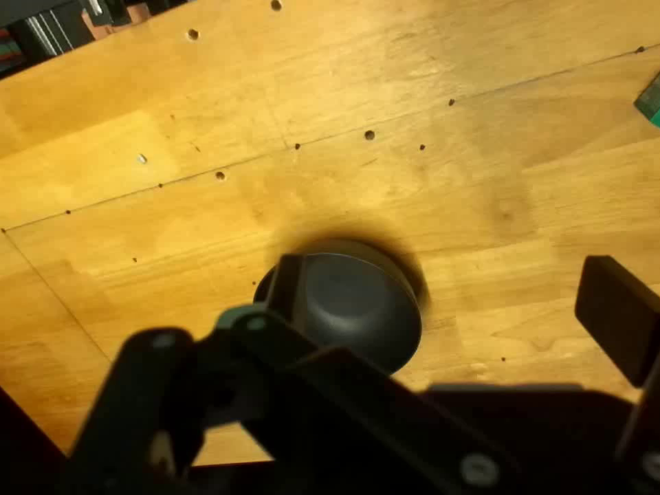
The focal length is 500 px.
How far does pixel [321, 357] lie from the point of view of this shot? [mm]
95 millimetres.

Checking: how far is the wooden table at pixel [529, 212] from my camera right now? [mm]
Answer skip if you can't see it.
476 millimetres.

Pixel [158, 141] closer than 300 millimetres to the lens? Reply YES or NO.
NO.

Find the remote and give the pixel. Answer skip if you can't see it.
skip

The black bowl closer than 900 millimetres to the lens? Reply YES or NO. Answer skip if you can't see it.
YES.

